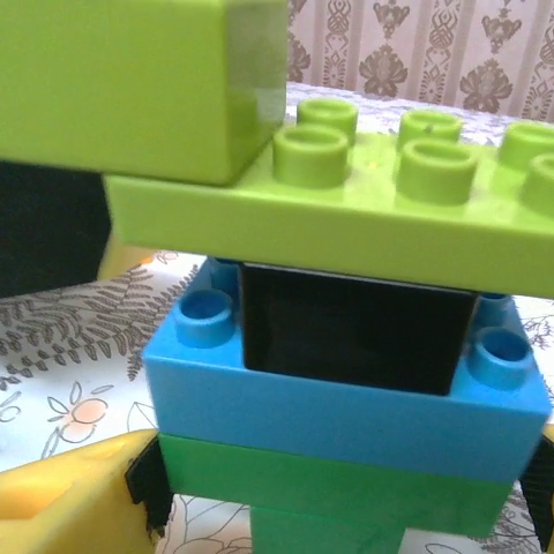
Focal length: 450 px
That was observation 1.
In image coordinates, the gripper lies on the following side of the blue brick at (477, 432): left.
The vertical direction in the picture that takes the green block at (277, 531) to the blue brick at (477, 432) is up.
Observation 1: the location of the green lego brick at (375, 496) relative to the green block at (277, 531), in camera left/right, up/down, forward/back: 0.7 inches to the right, 0.5 inches up and 0.4 inches back
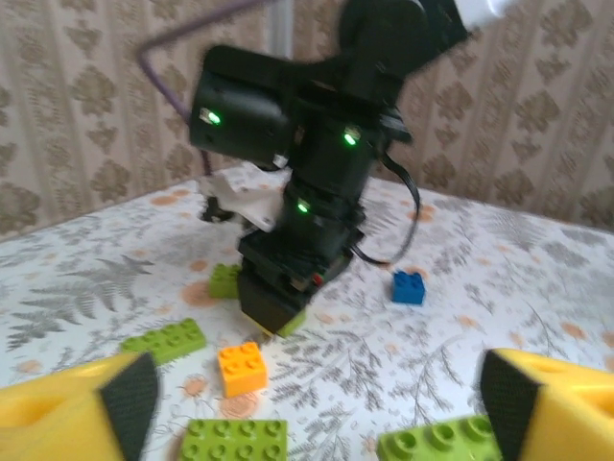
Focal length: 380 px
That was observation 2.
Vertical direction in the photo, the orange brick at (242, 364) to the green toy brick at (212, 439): down.
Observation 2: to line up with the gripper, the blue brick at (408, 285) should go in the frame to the left.
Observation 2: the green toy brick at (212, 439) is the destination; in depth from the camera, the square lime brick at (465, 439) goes farther
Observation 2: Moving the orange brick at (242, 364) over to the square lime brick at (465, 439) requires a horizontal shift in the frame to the right.
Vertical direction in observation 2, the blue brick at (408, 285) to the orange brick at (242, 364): down.
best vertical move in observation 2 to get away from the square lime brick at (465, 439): up
